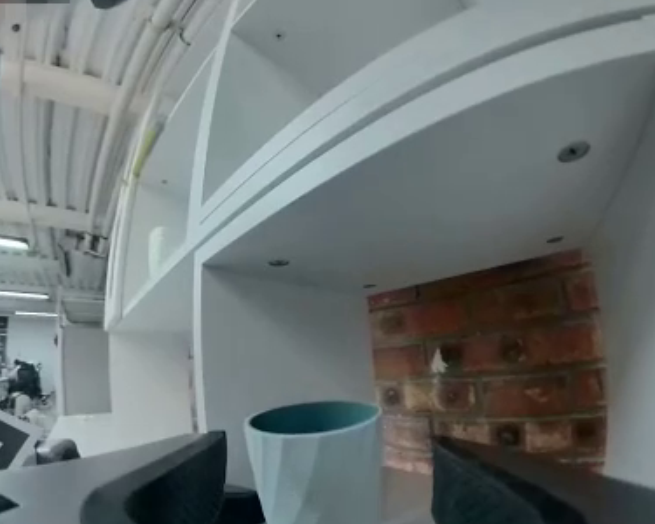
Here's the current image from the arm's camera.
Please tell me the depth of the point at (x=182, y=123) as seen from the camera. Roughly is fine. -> 42 cm
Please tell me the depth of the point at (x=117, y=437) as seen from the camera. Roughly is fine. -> 51 cm
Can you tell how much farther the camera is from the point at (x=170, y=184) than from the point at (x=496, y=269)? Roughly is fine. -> 26 cm
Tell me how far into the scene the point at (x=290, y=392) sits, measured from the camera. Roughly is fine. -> 21 cm
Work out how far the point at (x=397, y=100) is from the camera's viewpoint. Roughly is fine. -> 9 cm
